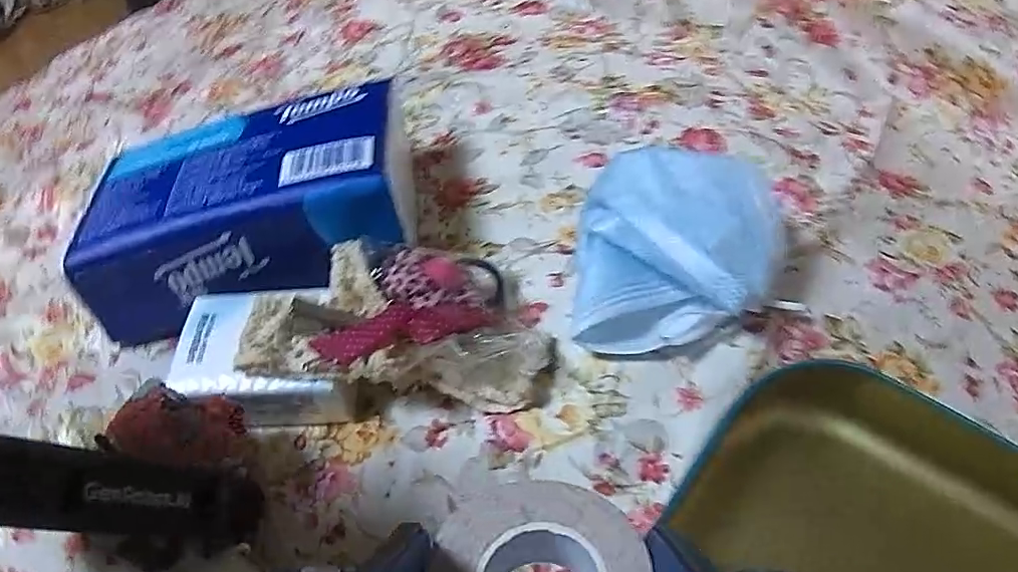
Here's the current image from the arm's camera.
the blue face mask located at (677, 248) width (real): 3.0 inches
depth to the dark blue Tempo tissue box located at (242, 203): 11.0 inches
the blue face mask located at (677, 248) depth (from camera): 10.3 inches
